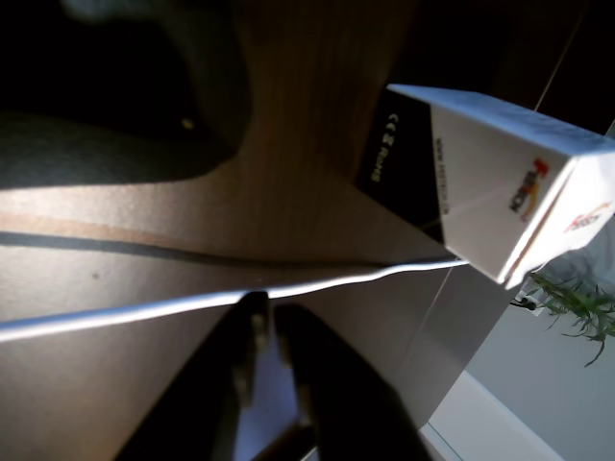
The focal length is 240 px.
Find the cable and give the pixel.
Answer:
(193,305)

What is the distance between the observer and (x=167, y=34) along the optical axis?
0.238ft

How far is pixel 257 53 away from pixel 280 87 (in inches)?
0.53

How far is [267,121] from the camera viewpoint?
96 millimetres

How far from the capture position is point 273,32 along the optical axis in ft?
0.273

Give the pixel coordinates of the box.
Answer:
[500, 183]

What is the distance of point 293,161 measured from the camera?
0.109m

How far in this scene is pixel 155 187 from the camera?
91mm

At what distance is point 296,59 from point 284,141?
0.030m

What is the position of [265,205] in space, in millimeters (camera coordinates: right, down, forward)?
(-17, -12, 113)

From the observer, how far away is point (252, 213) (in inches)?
4.43

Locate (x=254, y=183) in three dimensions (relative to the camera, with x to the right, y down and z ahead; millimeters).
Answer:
(-21, -21, 106)

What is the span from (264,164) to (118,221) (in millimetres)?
61

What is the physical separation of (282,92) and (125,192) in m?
0.071

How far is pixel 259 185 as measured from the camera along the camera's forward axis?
0.108m

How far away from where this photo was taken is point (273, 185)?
4.34 inches
